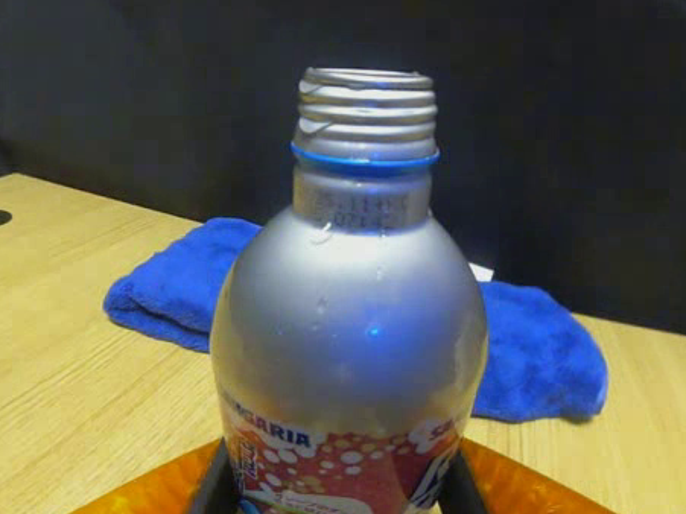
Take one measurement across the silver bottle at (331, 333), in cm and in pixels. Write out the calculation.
True span ≈ 5.6 cm
Endpoints: (212, 333), (485, 333)
Apparent span = 485 - 212 = 273 px
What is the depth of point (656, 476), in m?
0.213
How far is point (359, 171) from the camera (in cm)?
8.4
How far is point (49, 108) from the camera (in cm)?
49.2
